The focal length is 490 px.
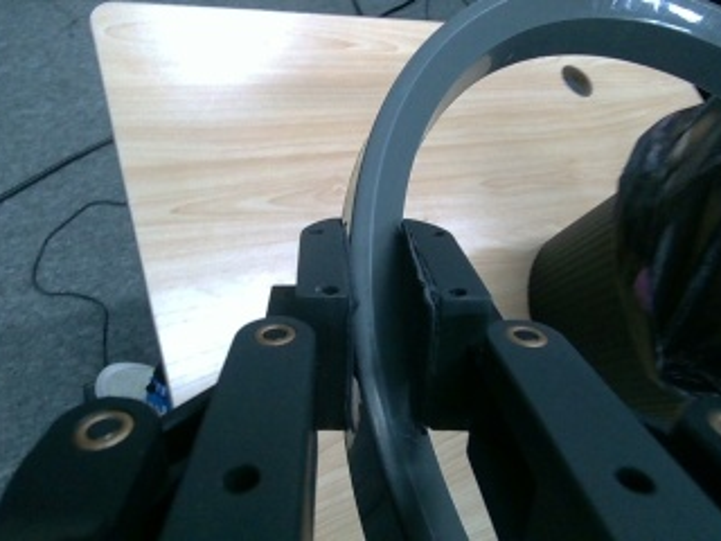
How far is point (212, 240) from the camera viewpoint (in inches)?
13.89

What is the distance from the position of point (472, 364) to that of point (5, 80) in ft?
4.05

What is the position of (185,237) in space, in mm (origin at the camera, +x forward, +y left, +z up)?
(345, 126, 23)

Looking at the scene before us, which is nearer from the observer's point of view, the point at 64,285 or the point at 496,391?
the point at 496,391

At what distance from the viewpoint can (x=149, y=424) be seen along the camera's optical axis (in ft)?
0.19

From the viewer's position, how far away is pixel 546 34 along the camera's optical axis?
14.7 centimetres

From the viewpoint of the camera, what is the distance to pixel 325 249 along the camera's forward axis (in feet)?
0.31

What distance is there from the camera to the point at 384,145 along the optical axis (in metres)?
0.11

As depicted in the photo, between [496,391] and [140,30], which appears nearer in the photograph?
[496,391]

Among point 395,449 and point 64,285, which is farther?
point 64,285

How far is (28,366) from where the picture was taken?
799 mm

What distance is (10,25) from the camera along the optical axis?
101.5 cm

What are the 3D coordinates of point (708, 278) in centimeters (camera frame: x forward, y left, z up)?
(28.6, -19.9, -0.5)

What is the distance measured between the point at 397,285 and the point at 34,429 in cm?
90.3

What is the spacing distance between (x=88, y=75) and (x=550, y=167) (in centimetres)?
100.6

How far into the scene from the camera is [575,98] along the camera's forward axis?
0.61 m

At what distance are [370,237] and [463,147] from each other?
42.4cm
